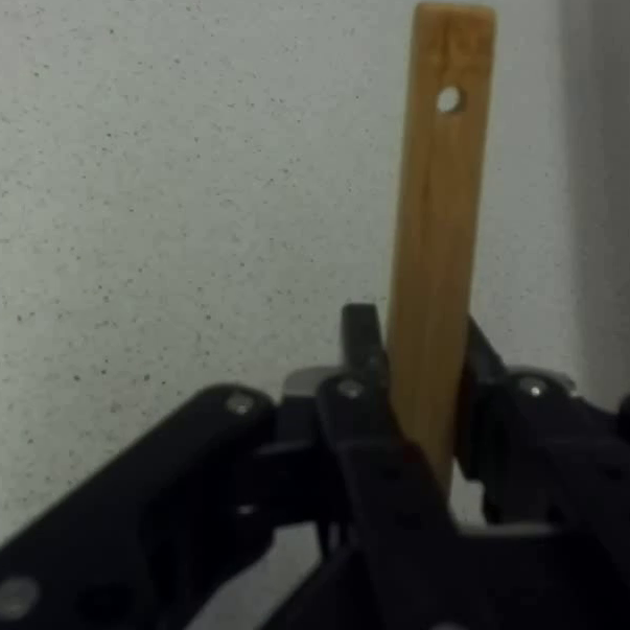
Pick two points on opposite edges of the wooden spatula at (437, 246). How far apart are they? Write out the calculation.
Physical size ≈ 1.4 cm
Edges: (394, 243), (474, 250)
Apparent size = √((474 − 394)² + (250 − 243)²) = 80 px
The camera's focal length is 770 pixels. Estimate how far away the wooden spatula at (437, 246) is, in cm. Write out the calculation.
Depth = focal length × physical size ÷ apparent size = 770 × 1.4 ÷ 80 = 13.5 cm
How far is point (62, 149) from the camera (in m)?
0.305
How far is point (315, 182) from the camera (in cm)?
38.0
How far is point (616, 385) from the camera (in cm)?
44.8
